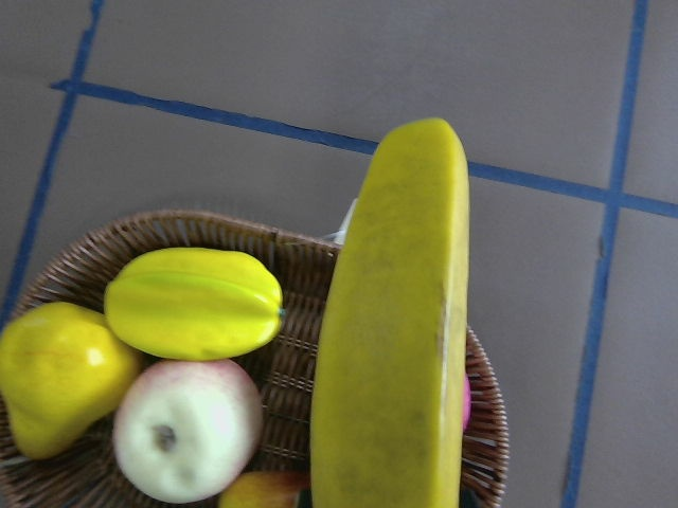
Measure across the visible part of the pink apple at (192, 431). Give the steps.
True size ≈ 7.8 cm
Edges: (113, 431), (261, 431)
Apparent size = 261 - 113 = 148 px
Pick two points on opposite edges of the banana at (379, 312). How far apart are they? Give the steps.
True size ≈ 4.0 cm
Edges: (325, 311), (466, 316)
Apparent size = √((466 - 325)² + (316 - 311)²) = 141 px
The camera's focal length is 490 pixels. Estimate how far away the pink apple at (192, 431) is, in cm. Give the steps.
Distance from the camera = focal length × true size / apparent size = 490 × 7.8 / 148 = 25.8 cm
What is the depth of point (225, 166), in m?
0.357
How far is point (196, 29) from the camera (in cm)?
37.1
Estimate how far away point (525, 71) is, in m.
0.361
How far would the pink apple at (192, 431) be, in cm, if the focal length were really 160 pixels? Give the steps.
Distance from the camera = focal length × true size / apparent size = 160 × 7.8 / 148 = 8.4 cm
